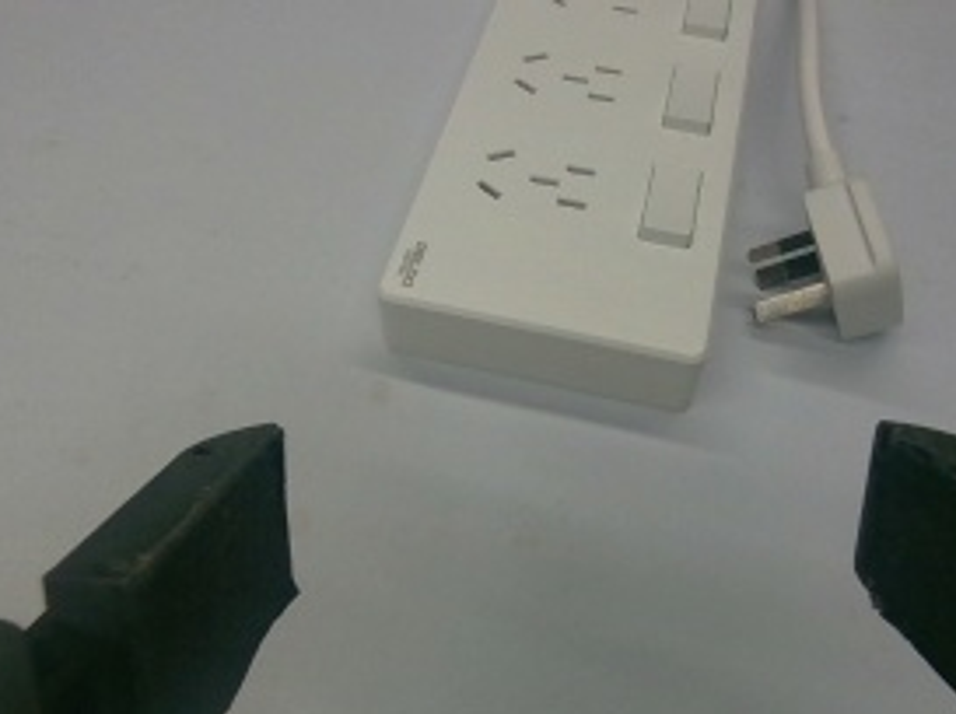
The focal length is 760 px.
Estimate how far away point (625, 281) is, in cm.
19.7
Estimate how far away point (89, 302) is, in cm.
22.4
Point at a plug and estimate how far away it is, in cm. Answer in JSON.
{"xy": [828, 267], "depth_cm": 19.3}
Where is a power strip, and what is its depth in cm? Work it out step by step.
Location: (551, 271)
Edges: (430, 159), (728, 207)
Span in the image = sqrt((728 - 430)^2 + (207 - 159)^2) = 302 px
True span: about 8.4 cm
Depth = focal length * true span / span in the image = 760 * 8.4 / 302 = 21.1 cm
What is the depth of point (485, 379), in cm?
21.2
